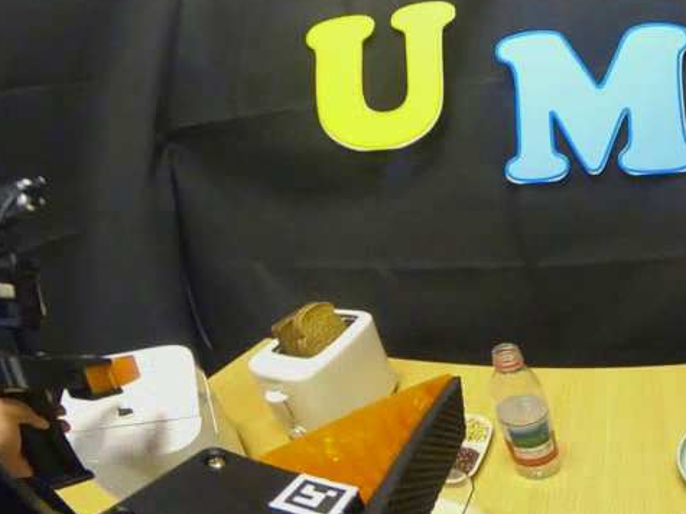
Out of the table at <644, 436> and the spot at <351, 243>, the one further from the camera is the spot at <351, 243>.
Seen from the camera, the spot at <285, 328> lies at a depth of 67 cm.
Looking through the camera, the spot at <663, 6> is about 53 cm away.
